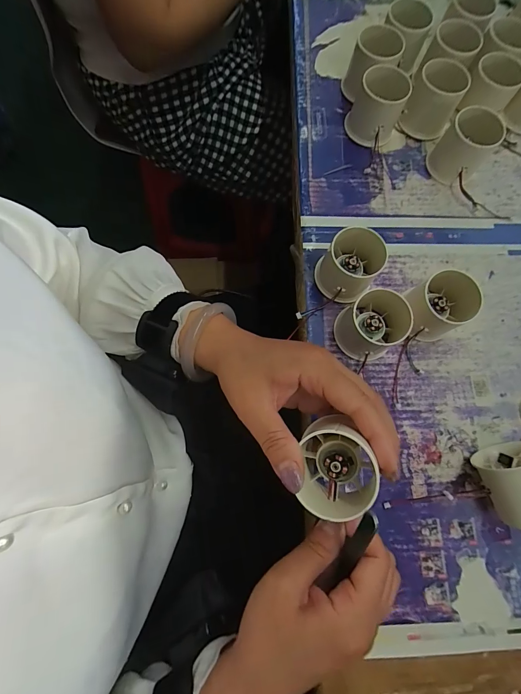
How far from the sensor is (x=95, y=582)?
0.186m

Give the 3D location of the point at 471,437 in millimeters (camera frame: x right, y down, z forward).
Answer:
(194, 83, 298)

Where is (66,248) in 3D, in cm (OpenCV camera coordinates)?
(-16.2, -8.2, 27.2)

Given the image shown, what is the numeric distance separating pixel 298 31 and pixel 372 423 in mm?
489

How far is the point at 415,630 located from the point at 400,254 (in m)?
0.335

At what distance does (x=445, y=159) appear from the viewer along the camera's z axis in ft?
1.136

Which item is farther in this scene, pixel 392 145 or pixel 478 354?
pixel 392 145

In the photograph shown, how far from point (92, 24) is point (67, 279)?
423 millimetres

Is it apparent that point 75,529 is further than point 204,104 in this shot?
No

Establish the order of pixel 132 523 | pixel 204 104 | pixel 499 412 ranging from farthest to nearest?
pixel 204 104, pixel 499 412, pixel 132 523

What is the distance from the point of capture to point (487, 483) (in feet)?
0.854

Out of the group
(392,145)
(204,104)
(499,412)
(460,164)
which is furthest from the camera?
(204,104)

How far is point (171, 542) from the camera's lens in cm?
28.6

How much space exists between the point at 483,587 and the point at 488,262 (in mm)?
302

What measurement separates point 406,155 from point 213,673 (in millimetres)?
492

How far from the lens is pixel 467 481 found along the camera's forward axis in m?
0.290

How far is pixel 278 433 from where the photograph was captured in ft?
0.625

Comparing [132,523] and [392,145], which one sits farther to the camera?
[392,145]

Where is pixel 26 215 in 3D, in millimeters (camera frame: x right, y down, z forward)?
(-186, -105, 259)

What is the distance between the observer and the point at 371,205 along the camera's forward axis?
35.2 cm

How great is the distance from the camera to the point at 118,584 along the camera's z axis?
0.646 feet

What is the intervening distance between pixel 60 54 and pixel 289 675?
32.61 inches

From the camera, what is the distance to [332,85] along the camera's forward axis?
392 mm
